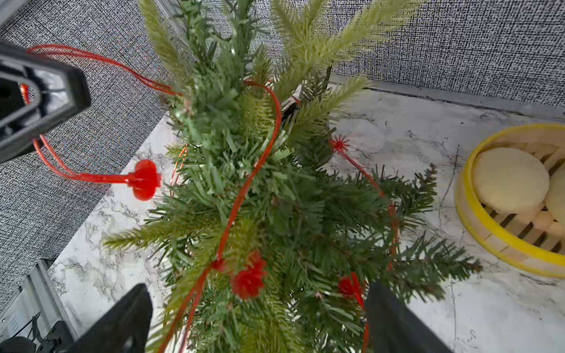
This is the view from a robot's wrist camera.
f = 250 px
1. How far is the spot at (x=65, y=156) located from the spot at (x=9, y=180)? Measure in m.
around 0.121 m
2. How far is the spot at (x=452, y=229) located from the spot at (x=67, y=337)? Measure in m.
around 0.739 m
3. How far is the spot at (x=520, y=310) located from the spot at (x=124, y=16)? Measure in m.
around 0.932 m
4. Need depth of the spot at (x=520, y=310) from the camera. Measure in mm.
around 338 mm
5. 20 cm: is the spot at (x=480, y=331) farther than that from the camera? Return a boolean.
true
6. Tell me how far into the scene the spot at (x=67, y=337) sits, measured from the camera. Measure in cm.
around 50.8 cm
